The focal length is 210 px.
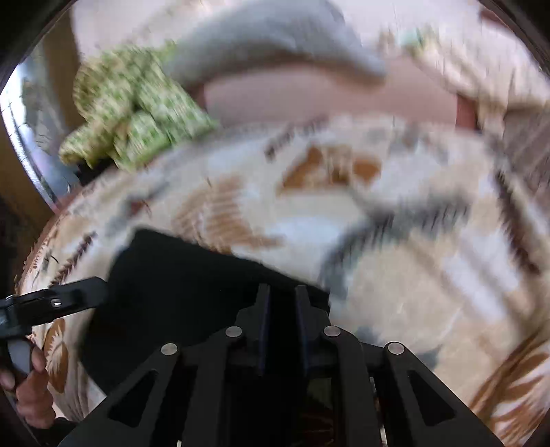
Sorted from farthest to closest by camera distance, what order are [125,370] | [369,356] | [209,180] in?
1. [209,180]
2. [125,370]
3. [369,356]

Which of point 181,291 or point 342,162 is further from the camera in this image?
point 342,162

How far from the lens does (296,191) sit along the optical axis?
254mm

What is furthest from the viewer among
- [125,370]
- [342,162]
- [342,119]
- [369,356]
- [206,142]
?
[206,142]

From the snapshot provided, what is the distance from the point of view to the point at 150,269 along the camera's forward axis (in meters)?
0.155

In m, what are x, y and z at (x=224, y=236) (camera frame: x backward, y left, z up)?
(-0.225, 0.060, 0.001)

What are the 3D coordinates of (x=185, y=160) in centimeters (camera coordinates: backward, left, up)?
(-39.9, 20.1, 16.4)

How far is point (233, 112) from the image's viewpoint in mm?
466

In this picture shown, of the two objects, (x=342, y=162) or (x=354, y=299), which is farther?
(x=342, y=162)

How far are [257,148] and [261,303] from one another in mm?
327

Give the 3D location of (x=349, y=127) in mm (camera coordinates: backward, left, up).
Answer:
(-361, -137, 217)

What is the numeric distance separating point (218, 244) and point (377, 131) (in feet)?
1.104

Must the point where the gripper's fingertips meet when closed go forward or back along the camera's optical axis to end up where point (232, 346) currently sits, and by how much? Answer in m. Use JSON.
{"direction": "back", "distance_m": 0.061}

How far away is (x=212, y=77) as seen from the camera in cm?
41.4

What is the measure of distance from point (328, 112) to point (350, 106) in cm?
5.2

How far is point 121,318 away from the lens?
135mm

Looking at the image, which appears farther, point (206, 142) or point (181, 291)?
point (206, 142)

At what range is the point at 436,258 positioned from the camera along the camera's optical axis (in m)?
0.149

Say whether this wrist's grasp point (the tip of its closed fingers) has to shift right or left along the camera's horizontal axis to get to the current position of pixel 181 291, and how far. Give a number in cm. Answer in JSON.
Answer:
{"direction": "left", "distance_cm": 7.3}

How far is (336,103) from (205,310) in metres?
0.461

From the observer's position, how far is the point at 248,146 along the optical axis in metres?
0.374

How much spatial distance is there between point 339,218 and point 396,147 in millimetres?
185

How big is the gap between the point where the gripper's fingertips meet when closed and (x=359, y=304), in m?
0.065

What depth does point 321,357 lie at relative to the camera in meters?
0.066

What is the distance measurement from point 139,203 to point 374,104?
0.511 m

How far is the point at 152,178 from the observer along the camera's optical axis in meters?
0.374

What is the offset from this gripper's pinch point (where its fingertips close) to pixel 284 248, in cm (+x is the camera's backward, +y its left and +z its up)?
(-7.0, -0.3, 2.6)
